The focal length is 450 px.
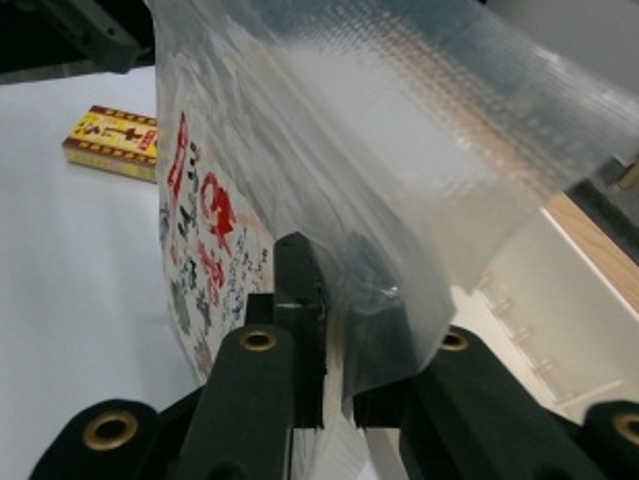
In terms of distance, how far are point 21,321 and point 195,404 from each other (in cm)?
31.1

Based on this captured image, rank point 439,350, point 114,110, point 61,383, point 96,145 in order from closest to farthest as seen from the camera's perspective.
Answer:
1. point 439,350
2. point 61,383
3. point 96,145
4. point 114,110

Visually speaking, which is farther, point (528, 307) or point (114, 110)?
point (114, 110)

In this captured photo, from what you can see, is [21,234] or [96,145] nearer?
[21,234]

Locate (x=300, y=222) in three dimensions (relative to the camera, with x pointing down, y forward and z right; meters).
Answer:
(-0.004, 0.112, -0.005)

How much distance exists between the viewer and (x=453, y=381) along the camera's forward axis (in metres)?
0.064

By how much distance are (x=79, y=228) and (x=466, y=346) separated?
0.362 meters

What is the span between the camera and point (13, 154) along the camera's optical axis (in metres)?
0.396

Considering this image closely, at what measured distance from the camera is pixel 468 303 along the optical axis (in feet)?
1.178

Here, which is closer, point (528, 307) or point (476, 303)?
point (528, 307)

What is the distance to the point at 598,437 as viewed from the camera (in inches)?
2.22

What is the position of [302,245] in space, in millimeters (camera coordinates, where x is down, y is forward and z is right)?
(1, 106, -4)

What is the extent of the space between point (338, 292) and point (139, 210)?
0.331 m

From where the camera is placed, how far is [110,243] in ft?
1.160

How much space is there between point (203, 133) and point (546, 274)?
0.251 meters

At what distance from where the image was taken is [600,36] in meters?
1.284

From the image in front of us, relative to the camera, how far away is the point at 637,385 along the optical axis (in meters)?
0.266

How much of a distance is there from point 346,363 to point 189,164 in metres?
0.122

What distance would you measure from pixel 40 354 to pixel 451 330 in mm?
311

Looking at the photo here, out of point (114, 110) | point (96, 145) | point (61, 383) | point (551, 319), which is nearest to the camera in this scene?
point (61, 383)

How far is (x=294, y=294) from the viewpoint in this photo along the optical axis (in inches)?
3.23

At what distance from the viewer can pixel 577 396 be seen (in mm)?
304

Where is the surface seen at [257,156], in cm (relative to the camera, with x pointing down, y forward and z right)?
(-2.4, 13.0, -1.8)
